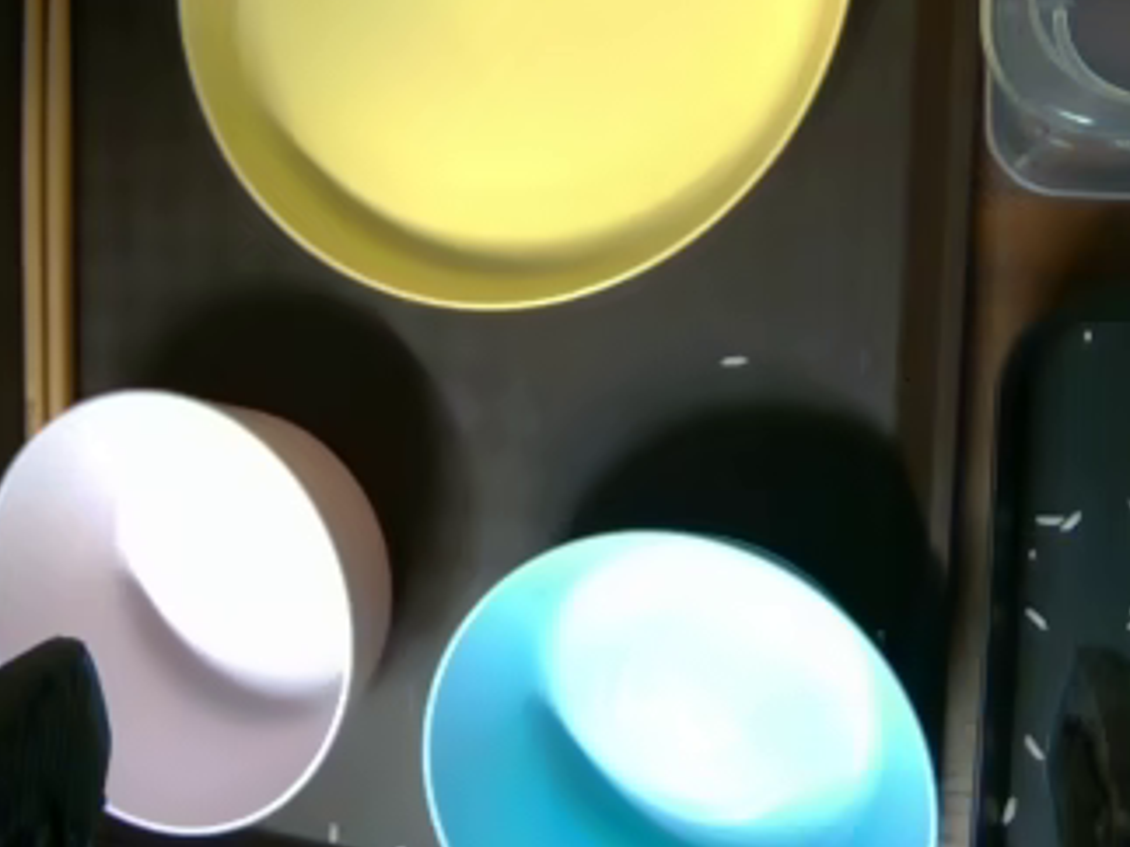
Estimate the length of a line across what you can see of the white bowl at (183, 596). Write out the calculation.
Actual size ~ 11.9 cm
Edges: (50, 421), (323, 758)
Size in the image = sqrt((323 - 50)**2 + (758 - 421)**2) = 434 px
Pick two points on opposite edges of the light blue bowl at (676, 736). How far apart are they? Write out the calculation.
Actual size ~ 11.8 cm
Edges: (425, 747), (928, 747)
Size in the image = 928 - 425 = 503 px
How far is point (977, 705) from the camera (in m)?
0.277
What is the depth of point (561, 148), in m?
0.304
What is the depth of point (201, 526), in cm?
34.3
